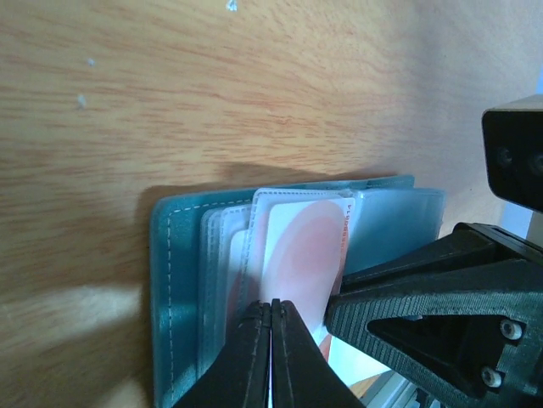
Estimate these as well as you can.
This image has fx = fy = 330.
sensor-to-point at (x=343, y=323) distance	129 mm.
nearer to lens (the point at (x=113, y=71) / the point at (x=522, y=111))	The point at (x=113, y=71).
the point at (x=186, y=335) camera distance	89 mm.
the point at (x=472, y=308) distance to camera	116 mm.
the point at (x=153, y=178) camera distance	76 mm.
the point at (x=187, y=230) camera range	83 mm.
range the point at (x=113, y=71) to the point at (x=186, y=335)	67 mm.
